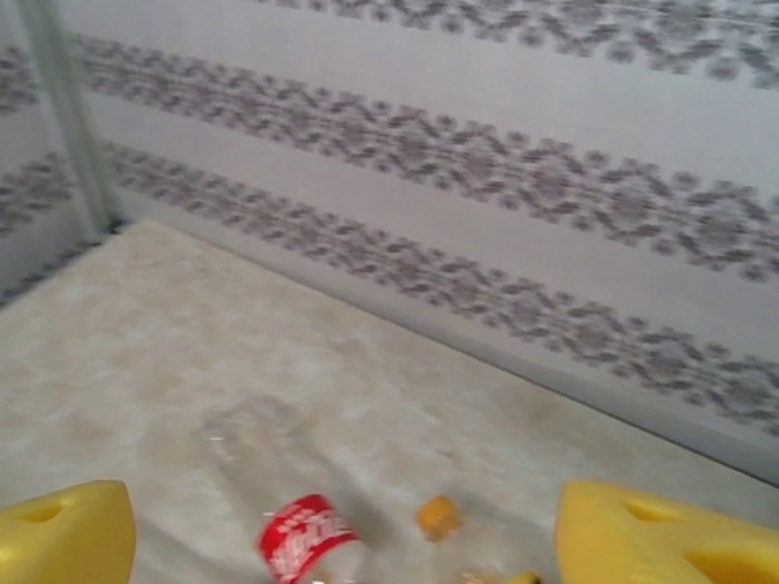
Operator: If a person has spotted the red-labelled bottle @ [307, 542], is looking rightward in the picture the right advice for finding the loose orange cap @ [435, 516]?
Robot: yes
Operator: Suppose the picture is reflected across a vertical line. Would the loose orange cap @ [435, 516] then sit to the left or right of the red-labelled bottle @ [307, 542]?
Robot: left
